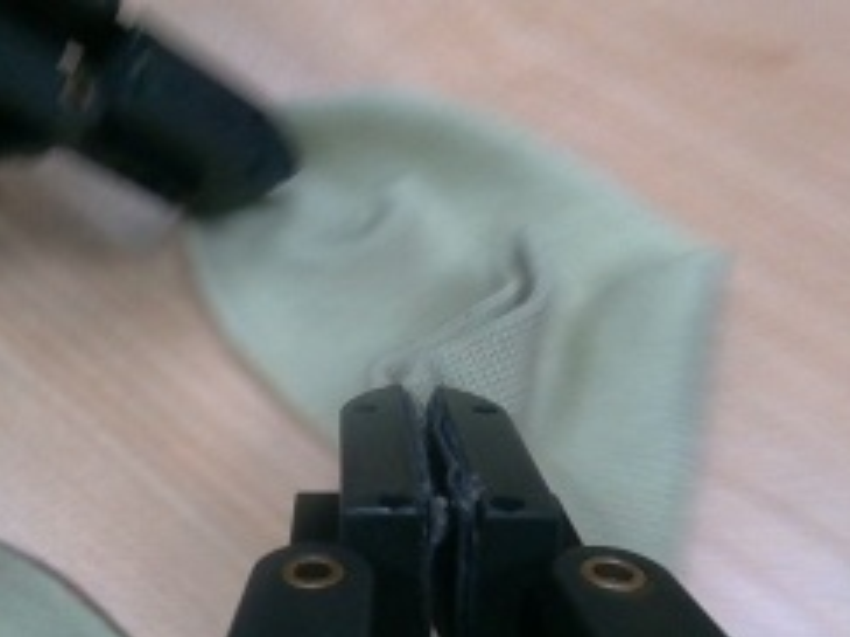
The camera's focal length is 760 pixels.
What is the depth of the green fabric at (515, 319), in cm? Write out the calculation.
Real size ≈ 10.0 cm
Edge pixels: (251, 210), (700, 396)
Size in pixels = √((700 - 251)² + (396 - 210)²) = 486 px
Depth = focal length × real size / size in pixels = 760 × 10.0 / 486 = 15.6 cm
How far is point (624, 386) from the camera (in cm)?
14.7
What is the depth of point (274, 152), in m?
0.151
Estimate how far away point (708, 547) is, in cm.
14.3
